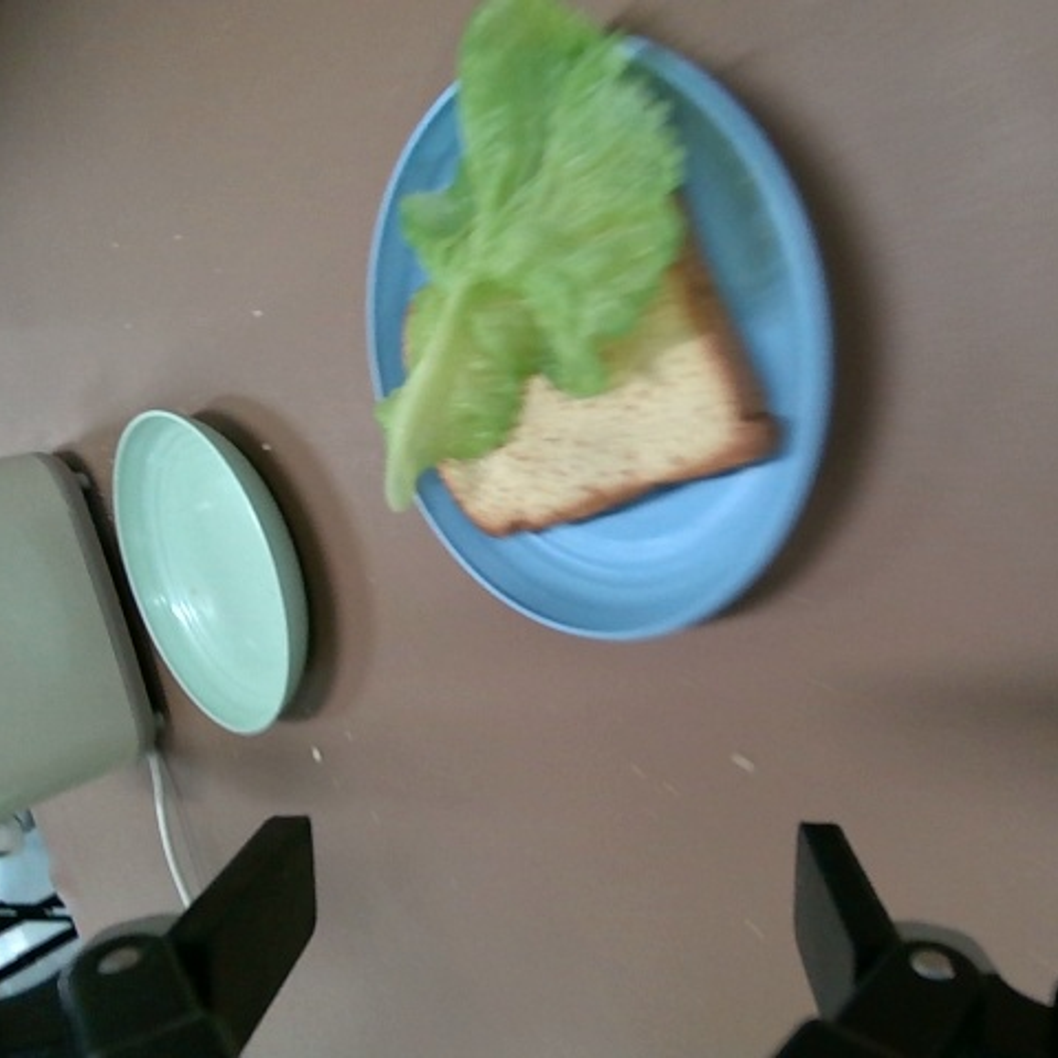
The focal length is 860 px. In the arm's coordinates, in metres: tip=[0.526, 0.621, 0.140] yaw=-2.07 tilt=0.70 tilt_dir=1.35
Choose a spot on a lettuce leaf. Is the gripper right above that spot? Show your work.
Lettuce leaf: at (547, 247)
Spot straight below the gripper: (861, 618)
Gap right in the image ~ -0.086 m
Gap up in the image ~ 0.112 m
Image right, in the arm's axes = (cos(yaw), sin(yaw)) = (cos(-2.07), sin(-2.07)) = (-0.479, -0.878)
Image up, in the arm's axes = (-sin(yaw), cos(yaw)) = (0.878, -0.479)
Move = gap right * image right + gap up * image up = -0.086 * (-0.479, -0.878) + 0.112 * (0.878, -0.479) = (0.140, 0.022) m
New position = tip + move = (0.526, 0.621) + (0.140, 0.022) = (0.666, 0.643) m
Distance to move = sqrt(0.140**2 + 0.022**2) = 0.142 m
Lined up (within 0.02 m)? 0.142 >= 0.02, so no
